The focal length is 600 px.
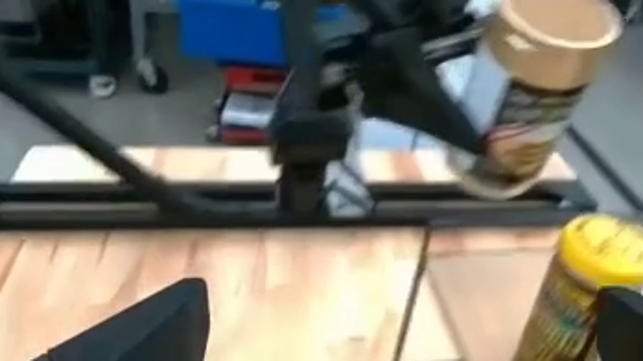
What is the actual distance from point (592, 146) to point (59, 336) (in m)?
2.374

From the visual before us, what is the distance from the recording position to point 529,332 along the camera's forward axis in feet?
1.128

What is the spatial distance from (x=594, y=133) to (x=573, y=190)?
202.8 cm

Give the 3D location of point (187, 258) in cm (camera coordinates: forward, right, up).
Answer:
(65.7, -14.6, -8.6)

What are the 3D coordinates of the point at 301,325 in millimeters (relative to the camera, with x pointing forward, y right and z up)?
(584, -19, -142)

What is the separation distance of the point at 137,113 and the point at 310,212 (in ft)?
6.243

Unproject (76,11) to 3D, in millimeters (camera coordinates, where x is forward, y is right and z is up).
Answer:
(2702, -1071, 737)

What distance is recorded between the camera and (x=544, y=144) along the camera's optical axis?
0.310 m

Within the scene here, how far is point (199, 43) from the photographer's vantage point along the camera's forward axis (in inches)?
81.71

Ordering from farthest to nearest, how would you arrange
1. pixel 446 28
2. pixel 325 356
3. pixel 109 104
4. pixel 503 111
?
1. pixel 109 104
2. pixel 325 356
3. pixel 446 28
4. pixel 503 111

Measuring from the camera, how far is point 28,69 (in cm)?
252.7

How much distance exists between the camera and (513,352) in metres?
0.376

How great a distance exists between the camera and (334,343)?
1.861 feet

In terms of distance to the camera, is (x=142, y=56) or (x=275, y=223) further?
(x=142, y=56)

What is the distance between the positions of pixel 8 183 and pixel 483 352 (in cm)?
59.8

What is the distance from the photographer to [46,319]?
57.2 centimetres

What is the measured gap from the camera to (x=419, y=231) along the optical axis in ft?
2.371

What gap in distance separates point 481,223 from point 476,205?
0.111ft

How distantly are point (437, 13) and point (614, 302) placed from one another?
285 millimetres

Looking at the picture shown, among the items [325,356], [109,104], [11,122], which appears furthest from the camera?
[109,104]

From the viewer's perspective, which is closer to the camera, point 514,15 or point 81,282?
point 514,15

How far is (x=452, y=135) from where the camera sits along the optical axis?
1.085 ft

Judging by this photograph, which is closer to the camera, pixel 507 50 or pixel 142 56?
pixel 507 50
